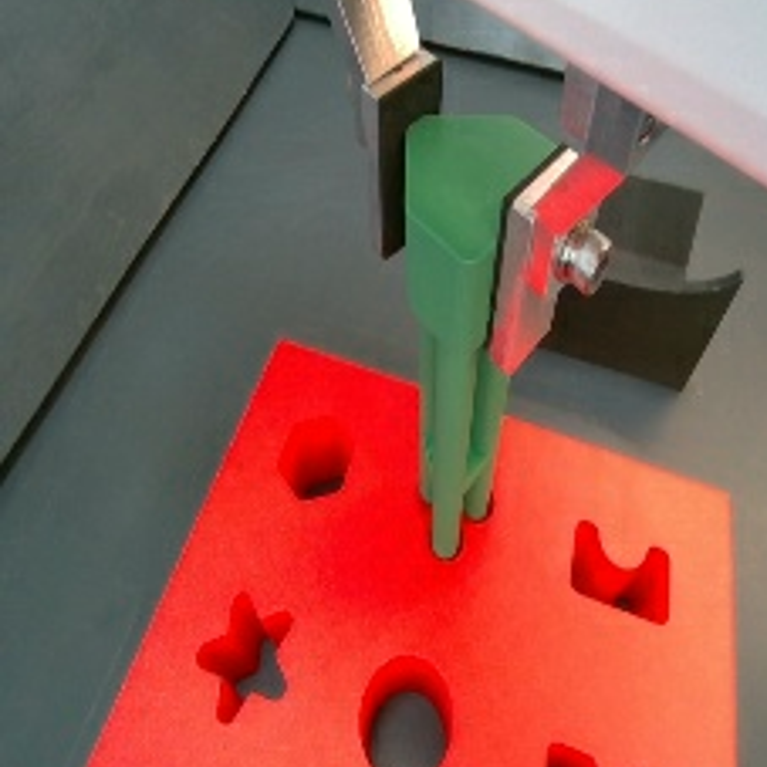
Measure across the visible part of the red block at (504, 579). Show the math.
Physical size ≈ 23.7 cm
Edge pixels: (174, 579), (731, 579)
Size in the image = 731 - 174 = 557 px
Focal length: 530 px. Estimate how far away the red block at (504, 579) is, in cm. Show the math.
Distance = focal length * physical size / size in the image = 530 * 23.7 / 557 = 22.6 cm
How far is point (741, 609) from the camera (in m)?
0.27
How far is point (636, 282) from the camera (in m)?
0.29
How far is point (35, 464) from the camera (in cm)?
29.7
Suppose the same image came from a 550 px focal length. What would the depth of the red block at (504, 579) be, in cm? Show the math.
Distance = focal length * physical size / size in the image = 550 * 23.7 / 557 = 23.4 cm
